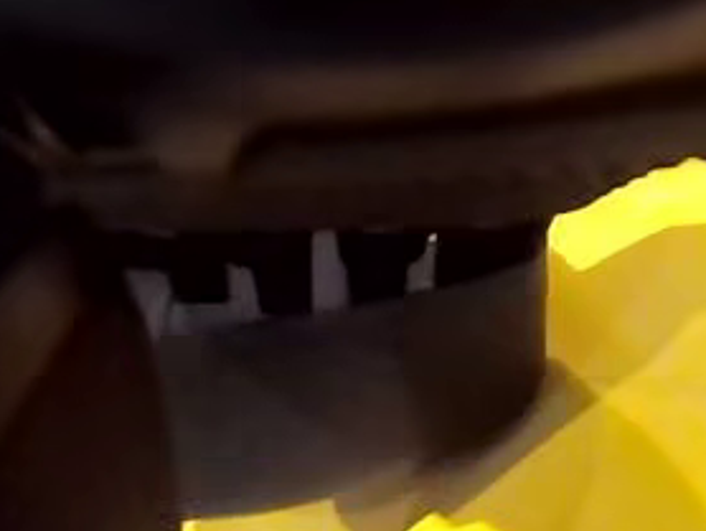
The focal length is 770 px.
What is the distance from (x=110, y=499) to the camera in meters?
0.058

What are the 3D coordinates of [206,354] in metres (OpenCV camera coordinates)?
(-0.020, 0.012, 0.104)

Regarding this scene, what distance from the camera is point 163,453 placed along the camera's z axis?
7.1cm

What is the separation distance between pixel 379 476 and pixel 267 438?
0.023m

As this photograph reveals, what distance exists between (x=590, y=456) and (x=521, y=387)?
0.016 metres

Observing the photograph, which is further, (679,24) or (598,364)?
(598,364)

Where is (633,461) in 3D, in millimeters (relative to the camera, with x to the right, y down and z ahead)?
(40, 28, 113)

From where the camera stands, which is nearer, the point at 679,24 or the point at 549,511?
the point at 679,24

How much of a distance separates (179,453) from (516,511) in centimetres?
5.2

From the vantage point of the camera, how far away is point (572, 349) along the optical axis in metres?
0.132

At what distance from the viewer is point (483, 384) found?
0.409 ft

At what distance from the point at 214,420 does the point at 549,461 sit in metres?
0.052

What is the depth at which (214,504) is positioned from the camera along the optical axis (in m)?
0.115

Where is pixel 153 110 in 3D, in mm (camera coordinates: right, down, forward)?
(-14, -11, 53)

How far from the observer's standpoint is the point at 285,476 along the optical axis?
11.7 cm

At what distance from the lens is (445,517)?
121 mm

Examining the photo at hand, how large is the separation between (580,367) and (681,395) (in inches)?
0.64

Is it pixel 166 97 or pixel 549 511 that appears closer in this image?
pixel 166 97

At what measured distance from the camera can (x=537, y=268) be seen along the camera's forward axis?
0.123 metres

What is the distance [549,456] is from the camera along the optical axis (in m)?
0.121

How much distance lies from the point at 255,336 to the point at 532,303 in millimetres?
46
